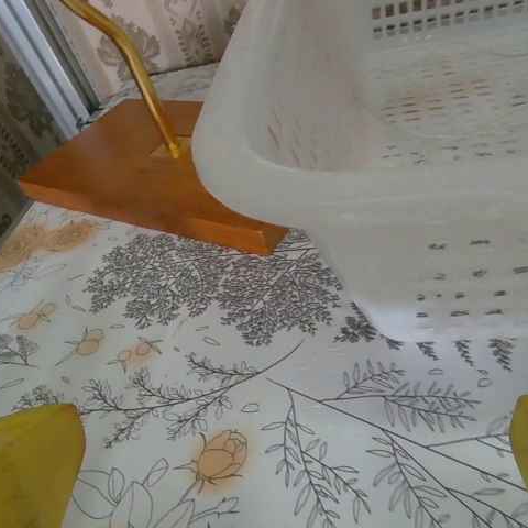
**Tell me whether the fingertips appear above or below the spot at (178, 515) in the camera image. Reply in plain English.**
The fingertips appear above the spot at (178, 515) in the camera image.

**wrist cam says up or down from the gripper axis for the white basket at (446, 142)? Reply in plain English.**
Move up in the image.

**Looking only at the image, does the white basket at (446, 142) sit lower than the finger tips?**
No.

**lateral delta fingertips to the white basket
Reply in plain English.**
Should be 90 millimeters right.

